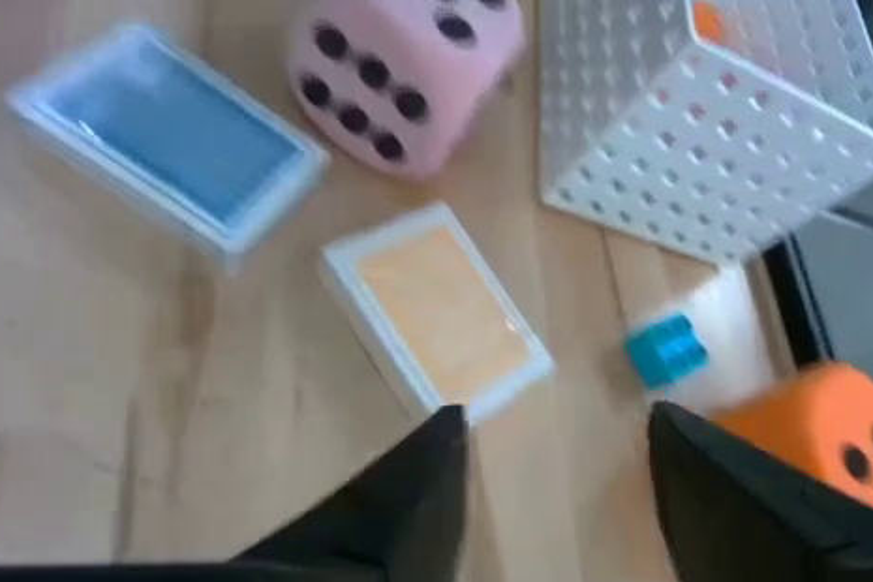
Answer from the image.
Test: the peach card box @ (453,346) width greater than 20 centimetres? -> no
